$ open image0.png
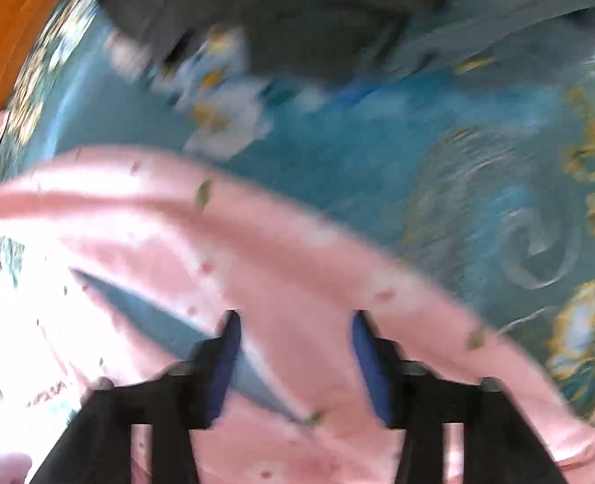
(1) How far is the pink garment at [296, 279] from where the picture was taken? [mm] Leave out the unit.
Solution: 158
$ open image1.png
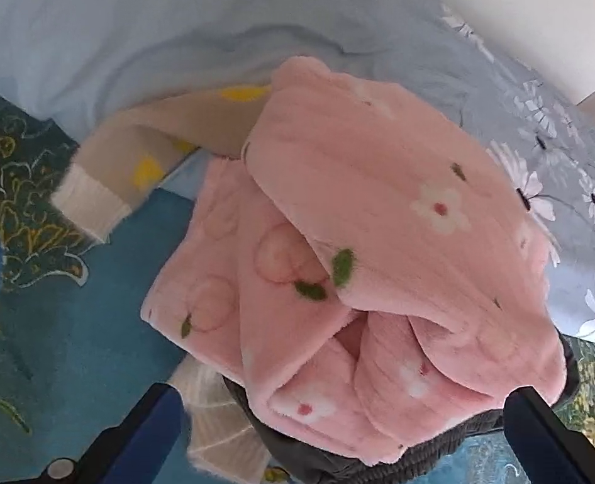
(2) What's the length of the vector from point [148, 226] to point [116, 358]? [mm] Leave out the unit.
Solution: 122
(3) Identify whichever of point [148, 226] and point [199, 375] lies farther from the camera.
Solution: point [148, 226]
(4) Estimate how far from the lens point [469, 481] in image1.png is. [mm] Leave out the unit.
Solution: 337
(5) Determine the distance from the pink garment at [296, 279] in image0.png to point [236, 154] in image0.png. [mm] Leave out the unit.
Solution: 85
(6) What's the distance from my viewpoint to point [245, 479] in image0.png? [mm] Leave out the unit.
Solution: 172
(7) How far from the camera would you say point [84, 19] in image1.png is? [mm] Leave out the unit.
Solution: 329
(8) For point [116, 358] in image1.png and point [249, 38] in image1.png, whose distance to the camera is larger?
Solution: point [249, 38] in image1.png
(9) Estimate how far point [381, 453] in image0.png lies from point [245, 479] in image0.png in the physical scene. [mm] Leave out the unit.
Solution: 123
